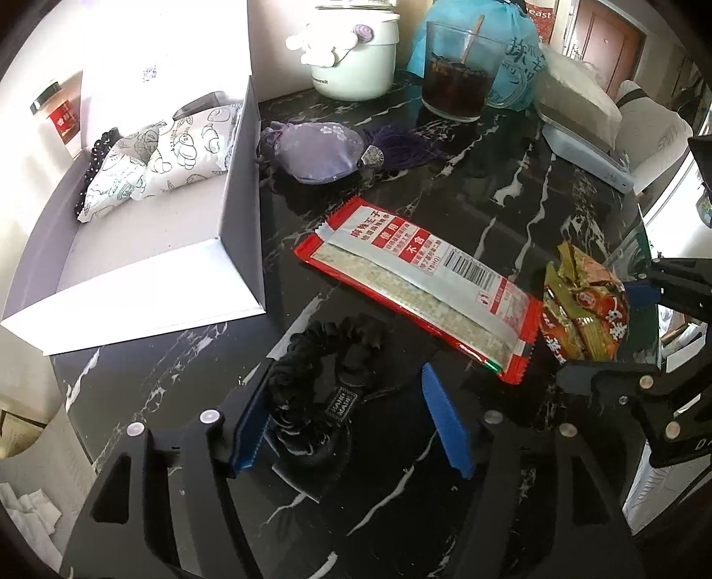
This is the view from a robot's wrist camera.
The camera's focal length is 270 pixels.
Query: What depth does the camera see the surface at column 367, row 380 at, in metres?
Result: 0.118 metres from the camera.
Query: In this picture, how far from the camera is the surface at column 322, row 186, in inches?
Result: Maybe 7.5 inches.
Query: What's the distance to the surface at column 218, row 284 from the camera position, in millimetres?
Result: 112 millimetres, roughly.
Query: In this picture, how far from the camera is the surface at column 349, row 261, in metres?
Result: That's 0.149 metres.
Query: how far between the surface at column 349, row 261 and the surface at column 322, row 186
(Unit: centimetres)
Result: That's roughly 7.5 centimetres.
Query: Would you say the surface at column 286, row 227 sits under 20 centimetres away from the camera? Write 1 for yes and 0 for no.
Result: 1
